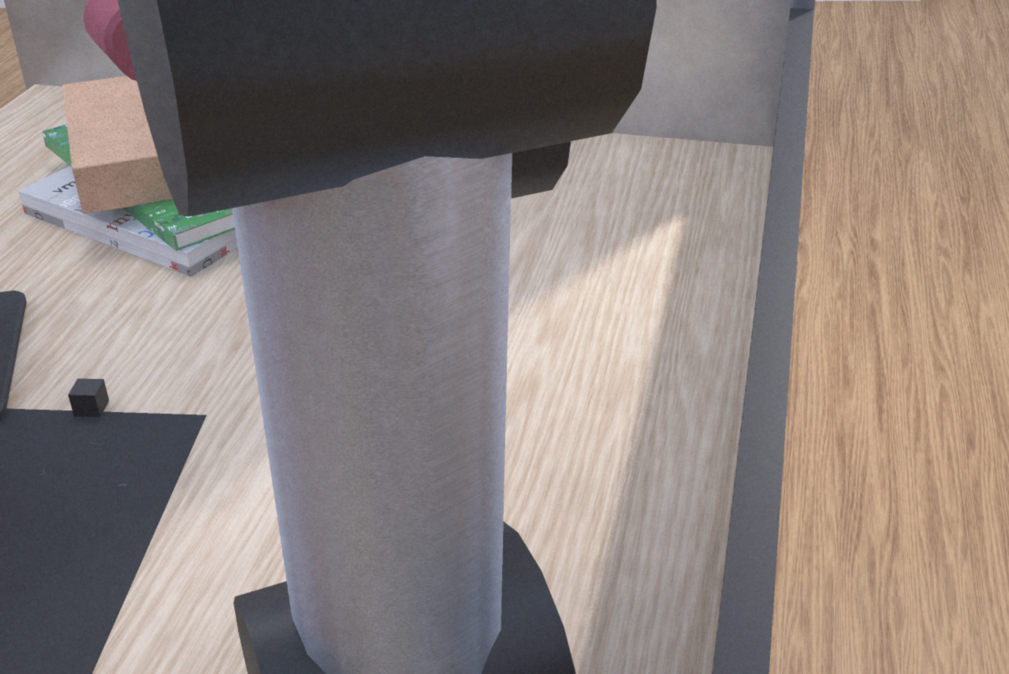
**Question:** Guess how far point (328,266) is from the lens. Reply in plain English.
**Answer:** 31.3 centimetres.

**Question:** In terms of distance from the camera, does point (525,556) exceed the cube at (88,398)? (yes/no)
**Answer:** no

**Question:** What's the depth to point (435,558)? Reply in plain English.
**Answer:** Somewhere near 38.7 centimetres.

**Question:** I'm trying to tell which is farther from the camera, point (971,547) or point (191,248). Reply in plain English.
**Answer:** Point (971,547) is the farther one.

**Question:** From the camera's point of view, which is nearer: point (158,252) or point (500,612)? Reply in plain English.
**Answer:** Going with point (500,612).

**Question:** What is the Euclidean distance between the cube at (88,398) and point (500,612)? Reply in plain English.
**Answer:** It comes to 43.1 centimetres.

